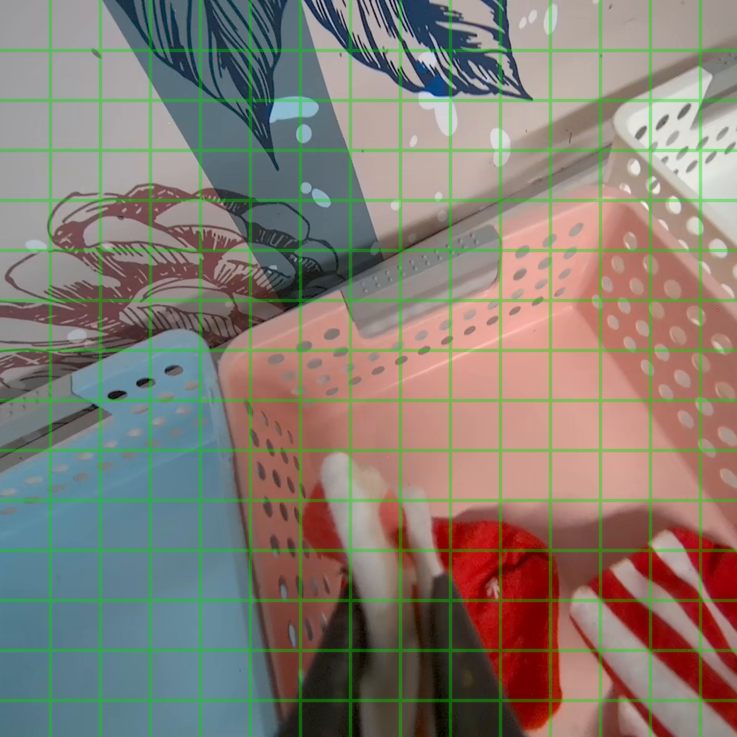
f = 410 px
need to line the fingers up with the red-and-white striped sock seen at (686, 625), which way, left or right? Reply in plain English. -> I'd say right.
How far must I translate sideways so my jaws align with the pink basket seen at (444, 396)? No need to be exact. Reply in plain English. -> Maybe 0.03 metres to the right.
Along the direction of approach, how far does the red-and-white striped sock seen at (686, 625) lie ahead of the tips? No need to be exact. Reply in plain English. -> It's 0.04 metres.
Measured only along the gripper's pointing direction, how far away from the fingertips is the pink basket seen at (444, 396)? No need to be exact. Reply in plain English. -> About 0.15 metres, forward only.
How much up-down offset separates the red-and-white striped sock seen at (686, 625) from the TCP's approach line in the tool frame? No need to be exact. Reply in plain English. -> Approximately 0.07 metres down.
